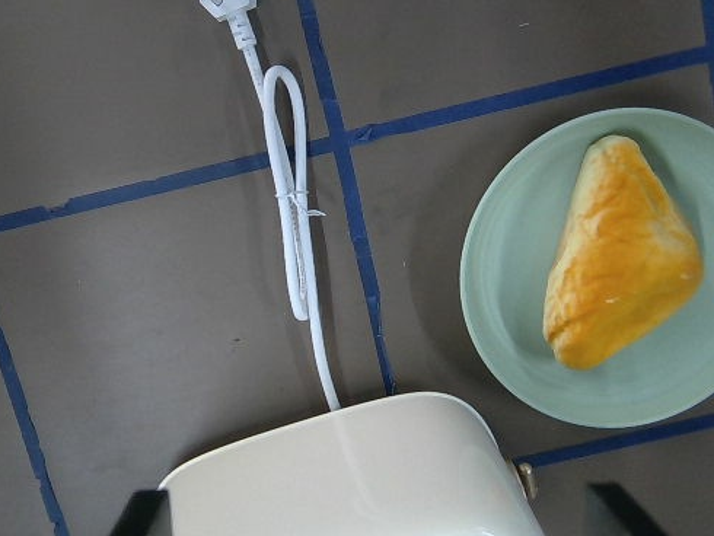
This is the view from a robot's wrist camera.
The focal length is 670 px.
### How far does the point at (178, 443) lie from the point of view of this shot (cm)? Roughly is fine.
Roughly 45 centimetres from the viewpoint.

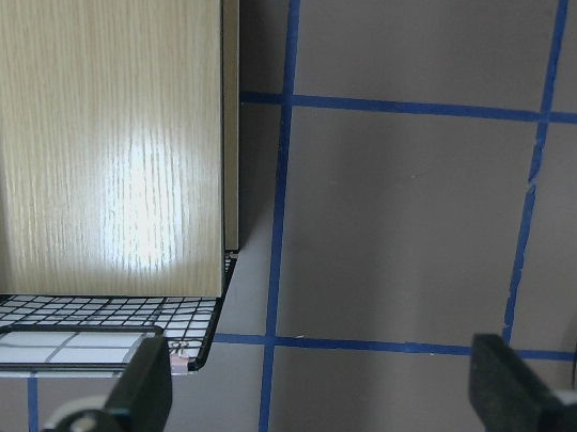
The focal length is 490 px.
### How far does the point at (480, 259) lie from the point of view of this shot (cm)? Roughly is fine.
Roughly 48 centimetres from the viewpoint.

